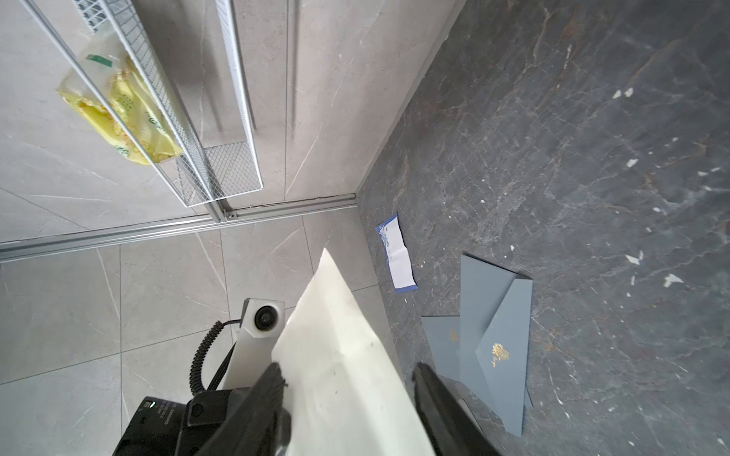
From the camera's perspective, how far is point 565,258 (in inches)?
10.49

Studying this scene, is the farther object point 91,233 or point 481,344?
point 91,233

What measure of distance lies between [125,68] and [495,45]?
39.9 centimetres

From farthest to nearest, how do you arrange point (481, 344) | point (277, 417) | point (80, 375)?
1. point (80, 375)
2. point (481, 344)
3. point (277, 417)

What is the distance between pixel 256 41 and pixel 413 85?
27.2 centimetres

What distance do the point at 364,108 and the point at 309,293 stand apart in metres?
0.435

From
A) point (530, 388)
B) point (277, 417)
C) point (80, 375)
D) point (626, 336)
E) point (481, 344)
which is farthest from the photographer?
point (80, 375)

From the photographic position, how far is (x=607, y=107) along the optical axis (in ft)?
0.713

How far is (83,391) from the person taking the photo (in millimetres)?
584

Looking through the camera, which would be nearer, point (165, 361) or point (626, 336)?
point (626, 336)

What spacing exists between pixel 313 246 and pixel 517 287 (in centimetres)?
60.1

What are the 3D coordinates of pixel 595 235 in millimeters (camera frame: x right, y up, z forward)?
(229, -6, 240)

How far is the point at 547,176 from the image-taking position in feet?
0.889

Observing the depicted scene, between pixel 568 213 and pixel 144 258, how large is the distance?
0.902 metres

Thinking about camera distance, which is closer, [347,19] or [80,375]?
[347,19]

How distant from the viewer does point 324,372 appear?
5.58 inches

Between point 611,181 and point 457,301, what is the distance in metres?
0.270

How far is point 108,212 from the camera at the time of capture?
0.612 meters

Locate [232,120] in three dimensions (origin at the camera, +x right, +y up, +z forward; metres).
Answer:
(-0.214, 0.182, 0.460)

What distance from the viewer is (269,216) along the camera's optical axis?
0.799 meters

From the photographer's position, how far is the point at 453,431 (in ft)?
0.204

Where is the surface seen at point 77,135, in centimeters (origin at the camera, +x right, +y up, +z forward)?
(-43.2, 13.8, 40.2)

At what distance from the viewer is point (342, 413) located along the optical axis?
0.124m
